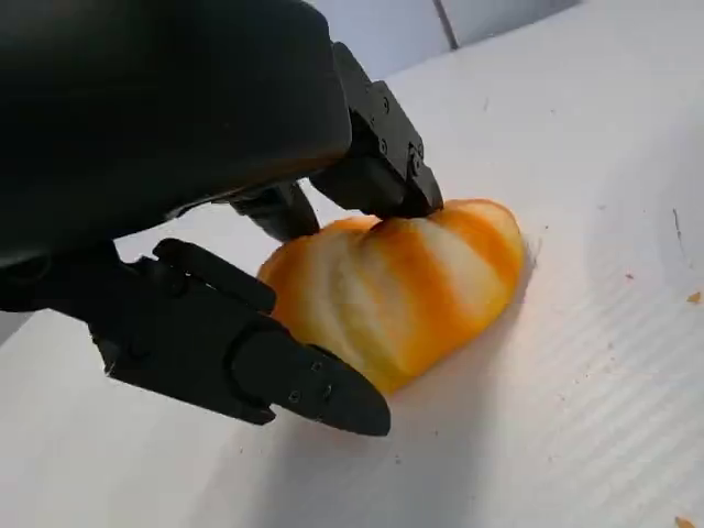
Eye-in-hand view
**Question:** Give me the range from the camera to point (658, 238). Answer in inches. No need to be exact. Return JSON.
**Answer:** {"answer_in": 6}

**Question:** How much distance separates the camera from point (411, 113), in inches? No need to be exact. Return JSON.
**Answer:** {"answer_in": 14}

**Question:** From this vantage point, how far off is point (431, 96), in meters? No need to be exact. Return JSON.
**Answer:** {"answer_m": 0.36}

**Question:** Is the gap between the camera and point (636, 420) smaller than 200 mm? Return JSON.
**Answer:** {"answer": true}

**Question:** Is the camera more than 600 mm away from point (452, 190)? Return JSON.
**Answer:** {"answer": false}

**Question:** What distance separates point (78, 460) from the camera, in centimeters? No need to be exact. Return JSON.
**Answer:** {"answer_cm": 22}

